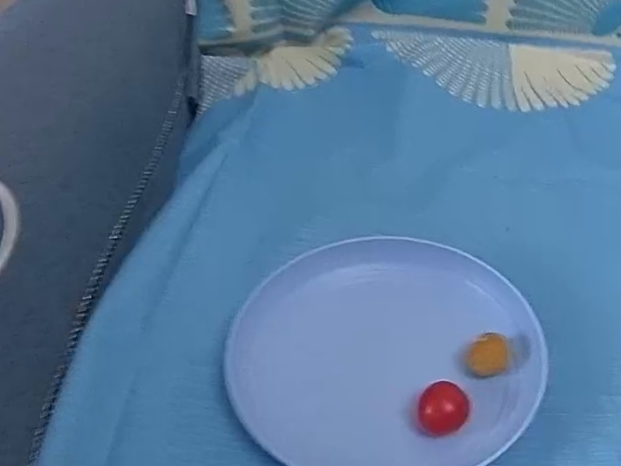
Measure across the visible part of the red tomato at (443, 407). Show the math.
Real span ~ 3.0 cm
Endpoints: (443, 380), (443, 435)
Span in the image = 435 - 380 = 55 px
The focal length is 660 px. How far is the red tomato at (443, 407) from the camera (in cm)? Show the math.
Distance = focal length * real span / span in the image = 660 * 3.0 / 55 = 36.0 cm
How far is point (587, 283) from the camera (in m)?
0.430
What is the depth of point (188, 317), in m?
0.426
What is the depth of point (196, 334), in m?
0.417
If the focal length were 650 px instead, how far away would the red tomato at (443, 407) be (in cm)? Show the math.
Distance = focal length * real span / span in the image = 650 * 3.0 / 55 = 35.5 cm
